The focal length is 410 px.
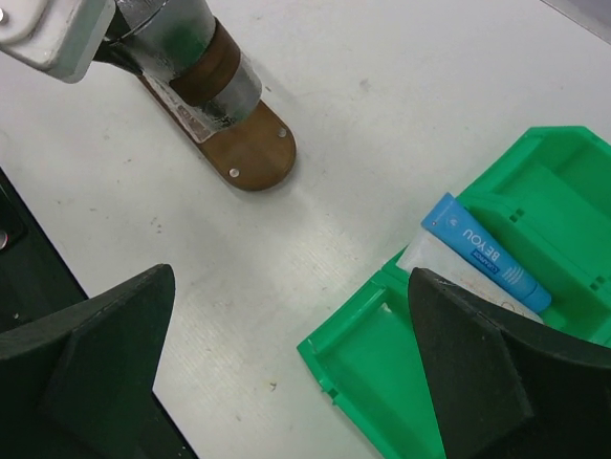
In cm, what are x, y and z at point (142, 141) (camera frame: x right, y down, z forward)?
(-22.1, -11.8, 55.1)

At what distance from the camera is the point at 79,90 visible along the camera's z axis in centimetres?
58.8

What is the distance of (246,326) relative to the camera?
18.30 inches

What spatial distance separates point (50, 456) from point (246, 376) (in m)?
0.392

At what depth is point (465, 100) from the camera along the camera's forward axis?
20.57 inches

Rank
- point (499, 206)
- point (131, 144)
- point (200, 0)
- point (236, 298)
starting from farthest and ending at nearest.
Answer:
point (131, 144), point (236, 298), point (499, 206), point (200, 0)

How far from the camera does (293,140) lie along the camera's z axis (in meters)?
0.500

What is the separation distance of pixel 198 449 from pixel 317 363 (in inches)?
6.60

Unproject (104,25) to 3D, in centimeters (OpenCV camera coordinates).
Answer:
(-8.2, -8.3, 16.4)

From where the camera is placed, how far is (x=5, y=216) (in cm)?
52.9

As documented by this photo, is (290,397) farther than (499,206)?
Yes

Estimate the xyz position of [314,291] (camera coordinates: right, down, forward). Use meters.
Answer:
(0.011, 0.070, 0.469)

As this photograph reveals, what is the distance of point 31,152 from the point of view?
22.25 inches

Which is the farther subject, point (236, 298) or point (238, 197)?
point (238, 197)

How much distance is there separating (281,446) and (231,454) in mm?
54

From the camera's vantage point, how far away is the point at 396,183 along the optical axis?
0.498 meters

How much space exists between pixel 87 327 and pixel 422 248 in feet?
1.213

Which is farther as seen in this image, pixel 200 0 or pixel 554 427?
pixel 200 0

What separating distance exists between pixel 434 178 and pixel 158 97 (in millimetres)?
380

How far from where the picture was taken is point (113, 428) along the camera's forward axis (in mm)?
100

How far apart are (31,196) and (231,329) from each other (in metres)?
0.335

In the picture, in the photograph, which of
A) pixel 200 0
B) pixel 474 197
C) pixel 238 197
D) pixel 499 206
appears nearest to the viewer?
pixel 200 0

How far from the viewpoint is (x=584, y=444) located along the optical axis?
0.205ft
